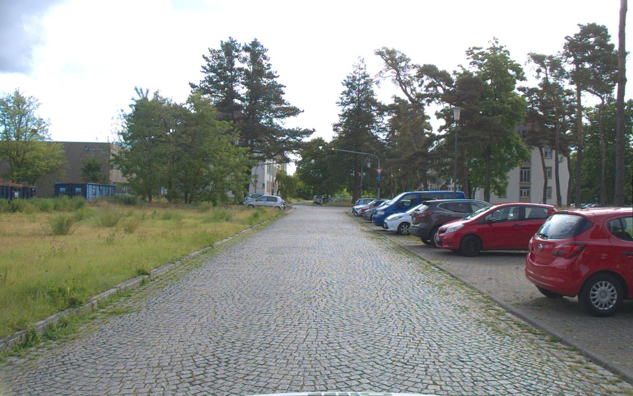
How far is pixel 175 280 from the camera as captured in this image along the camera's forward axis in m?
10.2

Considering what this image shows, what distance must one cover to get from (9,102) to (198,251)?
68784mm

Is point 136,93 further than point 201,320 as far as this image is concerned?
Yes

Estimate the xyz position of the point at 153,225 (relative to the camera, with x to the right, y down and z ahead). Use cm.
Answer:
(-742, 130, 2343)

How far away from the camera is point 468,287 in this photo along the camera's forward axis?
33.3ft

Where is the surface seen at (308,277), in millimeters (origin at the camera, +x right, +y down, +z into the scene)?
(-258, 1532, 10376)

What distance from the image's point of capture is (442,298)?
8.64 m

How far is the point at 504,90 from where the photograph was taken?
6077cm

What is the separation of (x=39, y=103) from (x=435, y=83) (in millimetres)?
55629

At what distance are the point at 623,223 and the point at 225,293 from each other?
652cm

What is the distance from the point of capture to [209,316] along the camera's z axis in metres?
7.09

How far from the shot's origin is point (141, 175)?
45.4 m

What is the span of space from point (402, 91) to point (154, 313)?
6405cm

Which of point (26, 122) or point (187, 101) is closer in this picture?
point (187, 101)

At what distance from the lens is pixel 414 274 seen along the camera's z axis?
11344mm

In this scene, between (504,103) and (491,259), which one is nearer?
(491,259)

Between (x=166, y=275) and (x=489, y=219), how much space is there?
920cm

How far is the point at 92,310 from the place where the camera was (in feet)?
24.2

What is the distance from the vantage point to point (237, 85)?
68.0m

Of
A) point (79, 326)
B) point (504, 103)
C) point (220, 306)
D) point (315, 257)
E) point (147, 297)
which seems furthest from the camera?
point (504, 103)

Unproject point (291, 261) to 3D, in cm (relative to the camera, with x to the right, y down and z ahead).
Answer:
(-75, 156, 1310)

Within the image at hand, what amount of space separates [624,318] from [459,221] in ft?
27.6

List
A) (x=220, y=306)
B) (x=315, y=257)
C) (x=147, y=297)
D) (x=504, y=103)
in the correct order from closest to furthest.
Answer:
(x=220, y=306)
(x=147, y=297)
(x=315, y=257)
(x=504, y=103)
